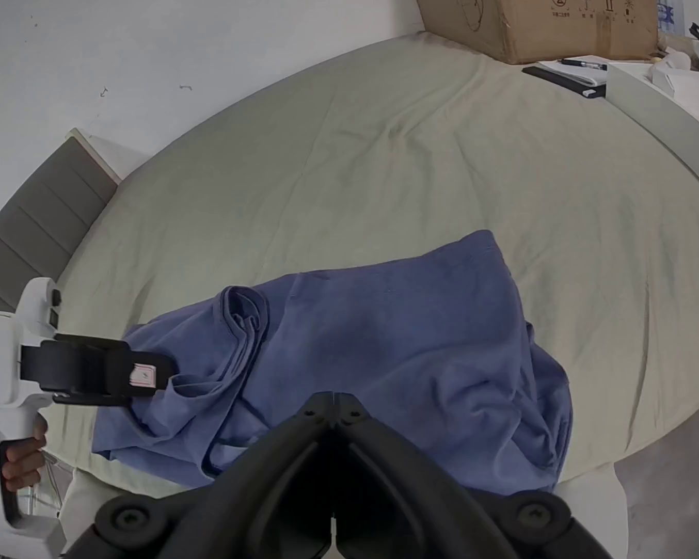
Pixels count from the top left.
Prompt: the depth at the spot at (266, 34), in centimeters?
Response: 77.6 centimeters.

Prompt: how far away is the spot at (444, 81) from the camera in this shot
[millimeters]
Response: 437 millimeters.

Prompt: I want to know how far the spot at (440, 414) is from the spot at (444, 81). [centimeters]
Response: 53.5 centimeters.

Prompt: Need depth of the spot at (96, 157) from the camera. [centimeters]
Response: 96.0 centimeters.

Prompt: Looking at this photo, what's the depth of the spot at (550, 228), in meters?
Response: 0.214 meters.

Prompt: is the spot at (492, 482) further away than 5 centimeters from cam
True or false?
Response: True.

